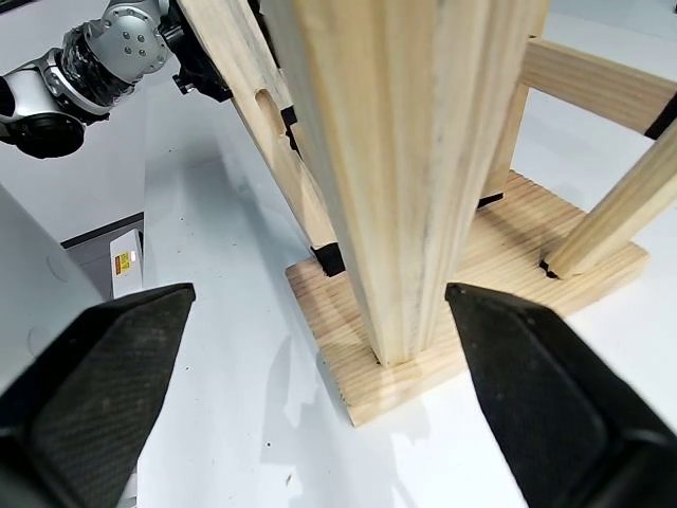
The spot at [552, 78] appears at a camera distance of 17.9 cm.
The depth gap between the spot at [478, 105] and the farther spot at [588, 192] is 22.6 cm.
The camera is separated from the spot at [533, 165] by 33.2 cm.
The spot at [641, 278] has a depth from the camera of 23.1 cm.
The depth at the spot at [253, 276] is 31.7 cm.
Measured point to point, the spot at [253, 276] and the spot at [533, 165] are 30.8 cm apart.
